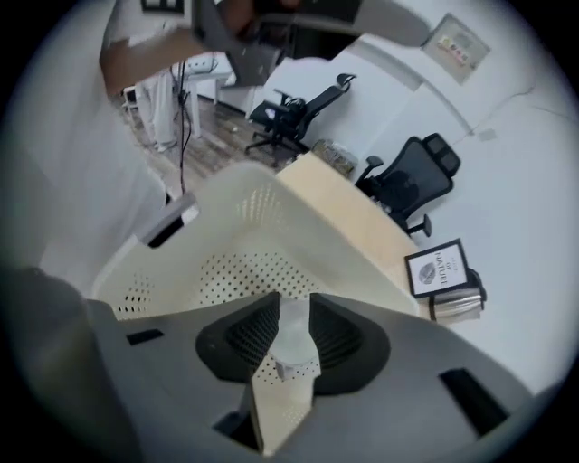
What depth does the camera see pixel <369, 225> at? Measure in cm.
45 centimeters
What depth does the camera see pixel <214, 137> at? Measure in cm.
145 centimeters
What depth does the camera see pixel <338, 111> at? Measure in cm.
121 centimeters
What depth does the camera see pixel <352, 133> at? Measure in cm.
131 centimeters
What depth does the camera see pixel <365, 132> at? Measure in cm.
122 centimeters
